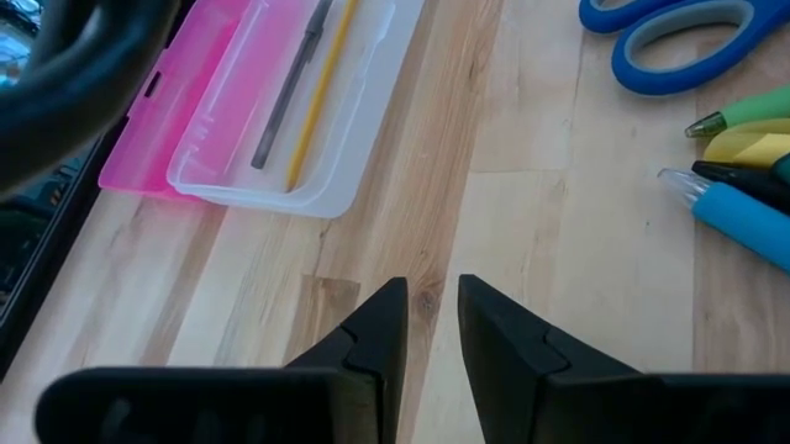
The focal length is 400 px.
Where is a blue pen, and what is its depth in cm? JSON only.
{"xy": [749, 222], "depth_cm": 11.8}
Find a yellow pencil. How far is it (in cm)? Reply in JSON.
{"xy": [316, 105], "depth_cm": 25.9}
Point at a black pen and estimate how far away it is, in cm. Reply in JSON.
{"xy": [314, 31], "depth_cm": 29.6}
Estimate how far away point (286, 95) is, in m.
0.28
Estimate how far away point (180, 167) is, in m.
0.25
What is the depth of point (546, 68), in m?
0.19
